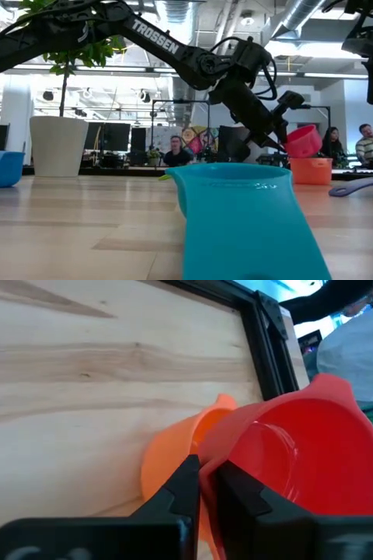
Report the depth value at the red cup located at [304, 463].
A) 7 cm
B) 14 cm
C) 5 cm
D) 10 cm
B
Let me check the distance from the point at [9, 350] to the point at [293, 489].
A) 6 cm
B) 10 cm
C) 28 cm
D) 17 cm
D
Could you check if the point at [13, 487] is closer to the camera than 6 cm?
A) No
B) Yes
A
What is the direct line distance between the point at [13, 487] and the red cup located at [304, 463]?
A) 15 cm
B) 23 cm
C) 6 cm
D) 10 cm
A
